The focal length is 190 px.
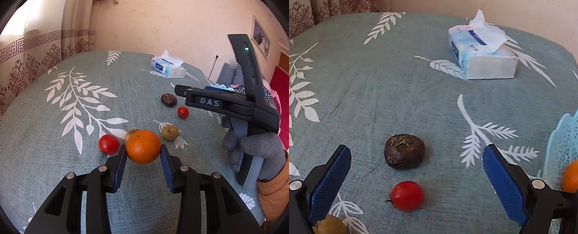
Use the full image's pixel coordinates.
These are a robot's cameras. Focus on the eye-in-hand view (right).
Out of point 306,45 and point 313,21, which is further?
point 313,21

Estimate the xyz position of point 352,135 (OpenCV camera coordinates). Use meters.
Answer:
(-0.093, 0.023, 0.202)

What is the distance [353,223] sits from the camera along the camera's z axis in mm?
134

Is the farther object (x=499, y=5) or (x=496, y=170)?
(x=499, y=5)

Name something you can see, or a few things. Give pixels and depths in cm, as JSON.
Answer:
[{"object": "dark fruit", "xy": [404, 150], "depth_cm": 17.2}, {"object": "small tomato", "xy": [406, 195], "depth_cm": 14.1}, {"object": "table", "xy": [357, 81], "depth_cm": 27.1}, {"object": "tissue box", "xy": [482, 59], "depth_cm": 26.5}]

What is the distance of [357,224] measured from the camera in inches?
5.28

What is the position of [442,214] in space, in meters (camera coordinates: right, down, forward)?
(0.010, 0.087, 0.149)

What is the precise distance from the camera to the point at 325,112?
0.725ft

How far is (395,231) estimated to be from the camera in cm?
13.5

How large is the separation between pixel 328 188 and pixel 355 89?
0.674 ft

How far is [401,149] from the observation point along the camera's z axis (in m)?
0.172

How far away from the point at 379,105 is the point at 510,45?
330 millimetres

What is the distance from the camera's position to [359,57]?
0.323 metres

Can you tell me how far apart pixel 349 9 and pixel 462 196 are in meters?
0.844

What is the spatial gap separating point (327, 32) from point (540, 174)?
0.555 meters

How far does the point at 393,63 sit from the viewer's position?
0.312 m

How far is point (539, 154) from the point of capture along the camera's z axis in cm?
19.7

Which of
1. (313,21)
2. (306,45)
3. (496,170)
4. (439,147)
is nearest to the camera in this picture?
(496,170)
